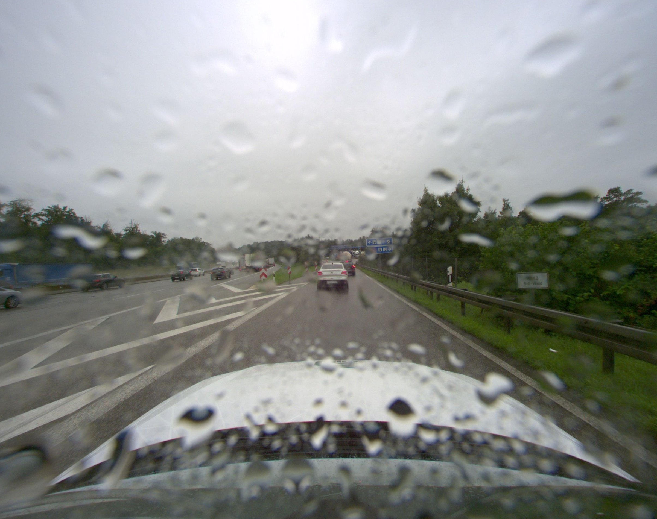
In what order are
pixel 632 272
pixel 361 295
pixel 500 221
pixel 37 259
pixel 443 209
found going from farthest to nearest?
pixel 37 259, pixel 443 209, pixel 500 221, pixel 361 295, pixel 632 272

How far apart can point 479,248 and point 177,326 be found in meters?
7.96

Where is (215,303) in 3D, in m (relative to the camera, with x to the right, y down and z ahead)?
(-4.49, 1.72, 10.61)

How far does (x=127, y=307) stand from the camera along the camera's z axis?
1118 centimetres

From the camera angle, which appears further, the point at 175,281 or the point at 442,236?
the point at 175,281

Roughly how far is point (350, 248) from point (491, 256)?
48.1m

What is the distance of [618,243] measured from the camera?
209 inches

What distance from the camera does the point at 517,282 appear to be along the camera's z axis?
5.29 meters

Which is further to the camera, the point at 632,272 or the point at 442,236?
the point at 442,236

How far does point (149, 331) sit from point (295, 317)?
3447 millimetres

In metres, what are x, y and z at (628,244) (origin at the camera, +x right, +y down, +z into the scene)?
(6.13, -0.31, 5.31)

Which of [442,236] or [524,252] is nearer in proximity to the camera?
[524,252]

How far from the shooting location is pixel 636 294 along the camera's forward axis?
16.6ft

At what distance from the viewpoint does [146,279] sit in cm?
4023

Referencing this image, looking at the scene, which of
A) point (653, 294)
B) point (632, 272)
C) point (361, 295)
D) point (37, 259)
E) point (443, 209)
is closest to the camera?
point (653, 294)

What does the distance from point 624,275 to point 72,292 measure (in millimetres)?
37657

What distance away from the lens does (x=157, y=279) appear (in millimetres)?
42997

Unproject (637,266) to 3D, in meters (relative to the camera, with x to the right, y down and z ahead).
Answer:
(5.91, 0.13, 4.98)

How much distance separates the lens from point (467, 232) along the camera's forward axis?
1696 cm

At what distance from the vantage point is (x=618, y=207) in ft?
213

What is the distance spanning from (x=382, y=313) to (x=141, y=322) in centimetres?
678

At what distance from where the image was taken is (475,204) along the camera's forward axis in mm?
19672

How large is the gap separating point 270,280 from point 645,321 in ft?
71.5
